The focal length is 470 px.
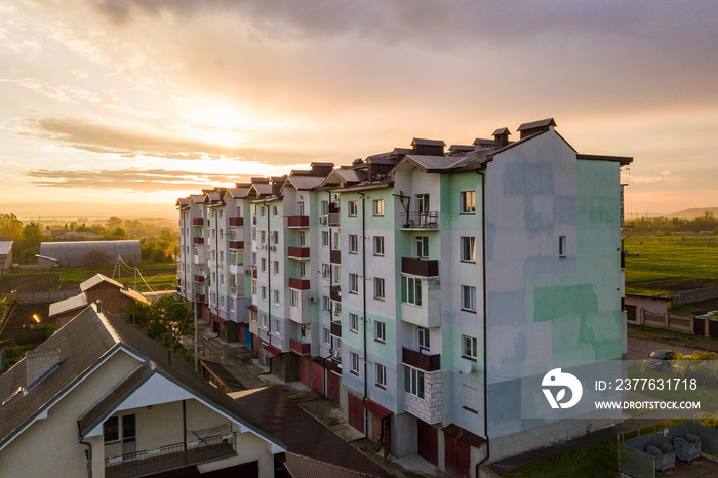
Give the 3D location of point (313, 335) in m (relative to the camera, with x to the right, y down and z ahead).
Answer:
(-3.72, 7.90, 38.22)

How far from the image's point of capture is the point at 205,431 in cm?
1579

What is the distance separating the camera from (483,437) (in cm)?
2328

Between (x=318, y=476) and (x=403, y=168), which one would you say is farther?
(x=403, y=168)

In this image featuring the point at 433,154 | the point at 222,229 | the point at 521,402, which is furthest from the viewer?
the point at 222,229

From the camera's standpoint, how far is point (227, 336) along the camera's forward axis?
5422 cm

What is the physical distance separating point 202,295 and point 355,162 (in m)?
37.0

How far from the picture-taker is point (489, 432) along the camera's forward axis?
23.3 m

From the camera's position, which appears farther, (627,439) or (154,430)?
(627,439)

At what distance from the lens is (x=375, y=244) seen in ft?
94.0

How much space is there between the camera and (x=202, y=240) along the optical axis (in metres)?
64.0

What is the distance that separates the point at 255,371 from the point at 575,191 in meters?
31.0

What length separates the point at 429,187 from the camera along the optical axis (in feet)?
84.2

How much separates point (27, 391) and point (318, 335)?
77.8ft

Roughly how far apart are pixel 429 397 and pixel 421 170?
12.2 metres

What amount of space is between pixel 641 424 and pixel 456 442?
1308 centimetres

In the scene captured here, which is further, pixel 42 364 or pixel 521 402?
pixel 521 402

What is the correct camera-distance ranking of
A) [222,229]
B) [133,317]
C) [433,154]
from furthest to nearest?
[222,229] → [133,317] → [433,154]

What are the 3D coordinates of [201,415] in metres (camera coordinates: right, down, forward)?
(-5.30, 5.95, 15.77)

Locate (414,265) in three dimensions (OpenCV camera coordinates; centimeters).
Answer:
(304, 142, 2550)

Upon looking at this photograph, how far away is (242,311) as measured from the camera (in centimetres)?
5166

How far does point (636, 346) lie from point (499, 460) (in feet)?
103

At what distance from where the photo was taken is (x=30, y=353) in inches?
659
